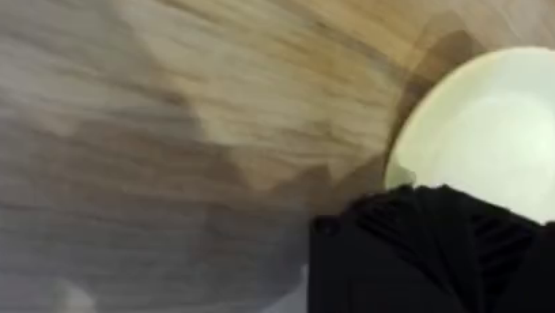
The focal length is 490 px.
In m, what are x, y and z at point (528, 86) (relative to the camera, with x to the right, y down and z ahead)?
(0.105, -0.029, 0.204)

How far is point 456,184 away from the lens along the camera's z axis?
0.209 meters

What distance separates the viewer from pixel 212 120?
0.133 m

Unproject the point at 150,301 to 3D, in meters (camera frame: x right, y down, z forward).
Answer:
(-0.034, 0.038, 0.132)

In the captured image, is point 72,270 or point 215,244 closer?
point 72,270

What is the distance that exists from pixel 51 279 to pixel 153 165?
0.034 m

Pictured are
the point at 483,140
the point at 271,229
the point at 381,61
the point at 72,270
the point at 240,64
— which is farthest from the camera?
the point at 483,140

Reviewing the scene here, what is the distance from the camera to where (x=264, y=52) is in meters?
0.140

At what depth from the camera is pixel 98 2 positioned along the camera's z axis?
0.105 m

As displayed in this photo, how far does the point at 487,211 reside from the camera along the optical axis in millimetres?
158

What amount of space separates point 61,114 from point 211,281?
0.066 meters

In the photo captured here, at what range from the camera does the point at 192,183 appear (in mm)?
133

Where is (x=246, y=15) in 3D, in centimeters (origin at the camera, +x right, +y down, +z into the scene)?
(-0.8, -3.8, 13.3)

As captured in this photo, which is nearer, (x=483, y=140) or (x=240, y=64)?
(x=240, y=64)

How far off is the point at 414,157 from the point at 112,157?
12.6 cm

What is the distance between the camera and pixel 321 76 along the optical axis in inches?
6.28

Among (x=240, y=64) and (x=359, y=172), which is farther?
(x=359, y=172)

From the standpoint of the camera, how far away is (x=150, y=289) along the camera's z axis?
131 mm

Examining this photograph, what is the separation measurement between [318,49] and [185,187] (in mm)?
61

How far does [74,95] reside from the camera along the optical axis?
10.6 centimetres

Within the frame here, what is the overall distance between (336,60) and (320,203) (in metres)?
0.050

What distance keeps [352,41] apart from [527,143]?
10.2cm

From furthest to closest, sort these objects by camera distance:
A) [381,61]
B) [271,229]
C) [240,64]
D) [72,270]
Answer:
[381,61] → [271,229] → [240,64] → [72,270]
